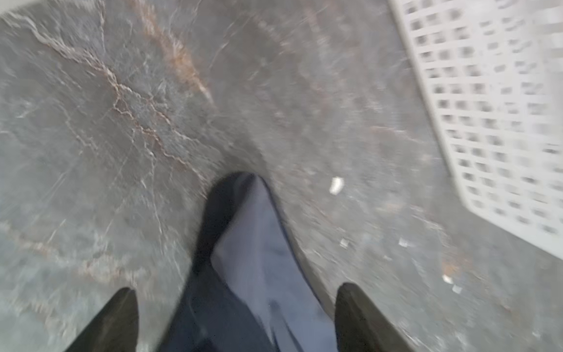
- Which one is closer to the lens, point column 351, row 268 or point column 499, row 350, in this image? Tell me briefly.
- Looks like point column 351, row 268.
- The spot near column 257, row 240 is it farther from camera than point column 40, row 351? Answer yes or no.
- Yes.
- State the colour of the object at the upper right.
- The object at the upper right is white.
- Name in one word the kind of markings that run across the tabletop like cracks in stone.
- Veins
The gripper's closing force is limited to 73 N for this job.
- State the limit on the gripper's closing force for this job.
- The closing force is limited to 73 N.
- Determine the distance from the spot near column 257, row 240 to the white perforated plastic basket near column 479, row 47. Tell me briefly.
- Around 16.0 cm.
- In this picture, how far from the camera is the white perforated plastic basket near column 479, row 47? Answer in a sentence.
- The camera is 19.4 cm from the white perforated plastic basket near column 479, row 47.
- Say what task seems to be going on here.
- The gripper seems to be handling a piece of cloth next to a container.
